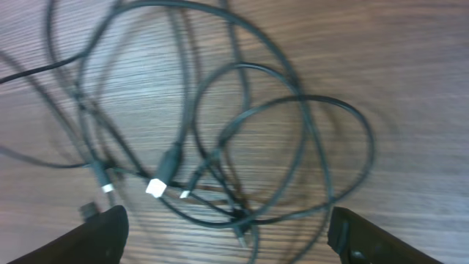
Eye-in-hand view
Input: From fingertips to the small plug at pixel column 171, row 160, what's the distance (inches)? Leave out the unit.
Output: 4.3
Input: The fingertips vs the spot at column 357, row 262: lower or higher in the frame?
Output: higher
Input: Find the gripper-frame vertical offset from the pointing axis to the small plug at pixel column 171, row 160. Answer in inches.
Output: down: 1.1
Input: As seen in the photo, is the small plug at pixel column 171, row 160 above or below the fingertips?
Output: above
